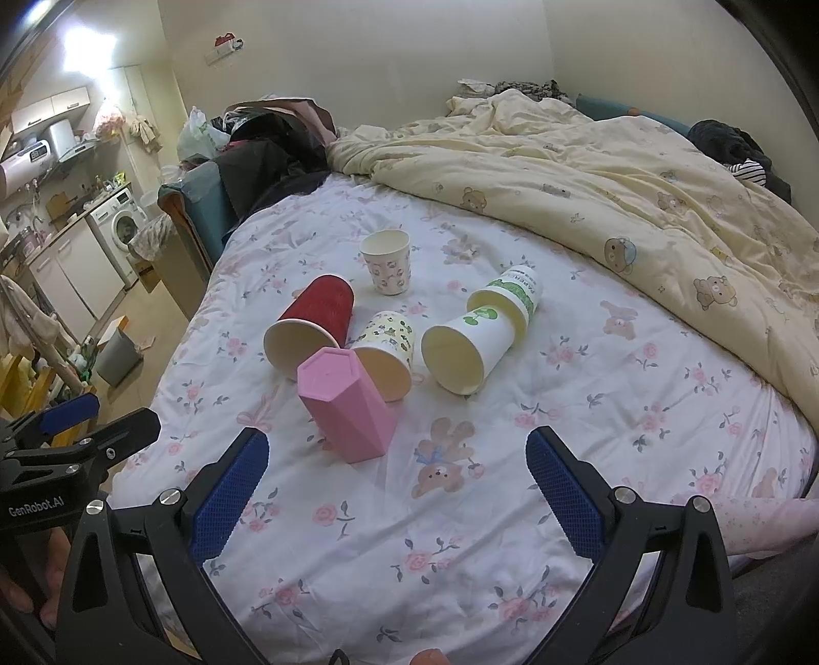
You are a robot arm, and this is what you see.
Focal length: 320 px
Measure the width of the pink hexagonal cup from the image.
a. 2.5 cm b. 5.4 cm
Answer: b
